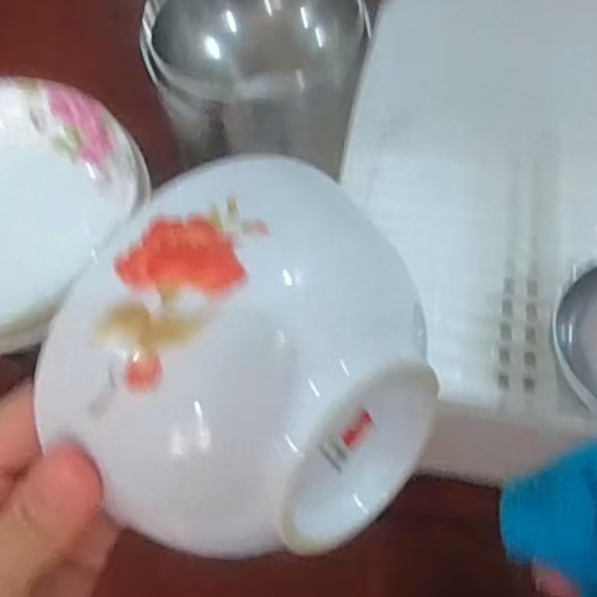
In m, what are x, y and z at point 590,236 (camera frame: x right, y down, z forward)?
(0.205, -0.044, 0.476)

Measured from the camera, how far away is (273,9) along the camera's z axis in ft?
1.408

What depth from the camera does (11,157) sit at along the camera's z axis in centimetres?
48.7

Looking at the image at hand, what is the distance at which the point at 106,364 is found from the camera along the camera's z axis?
0.178 m

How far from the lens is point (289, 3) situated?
42.4 centimetres

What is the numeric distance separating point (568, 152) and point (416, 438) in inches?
14.67

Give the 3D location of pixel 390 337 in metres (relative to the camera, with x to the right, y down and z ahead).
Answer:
(0.028, 0.011, 0.209)

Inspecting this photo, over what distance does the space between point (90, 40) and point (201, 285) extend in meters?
0.545

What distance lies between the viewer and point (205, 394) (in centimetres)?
19.0

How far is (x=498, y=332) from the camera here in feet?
1.461

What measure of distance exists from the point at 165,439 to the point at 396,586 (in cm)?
26.0

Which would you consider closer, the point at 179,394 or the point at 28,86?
the point at 179,394

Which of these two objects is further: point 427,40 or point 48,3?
point 48,3

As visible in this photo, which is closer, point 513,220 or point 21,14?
point 513,220

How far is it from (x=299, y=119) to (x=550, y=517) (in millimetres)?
279

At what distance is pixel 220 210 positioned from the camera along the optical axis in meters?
0.184

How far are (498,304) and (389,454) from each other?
0.882 feet

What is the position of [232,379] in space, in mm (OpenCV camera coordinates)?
(-17, 21, 190)

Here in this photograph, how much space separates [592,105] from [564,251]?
129 millimetres

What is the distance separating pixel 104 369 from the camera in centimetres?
17.8

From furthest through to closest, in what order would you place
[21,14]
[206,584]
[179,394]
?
[21,14] → [206,584] → [179,394]

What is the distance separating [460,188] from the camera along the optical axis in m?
0.503

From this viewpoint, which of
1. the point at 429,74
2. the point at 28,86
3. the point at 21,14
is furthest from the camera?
the point at 21,14
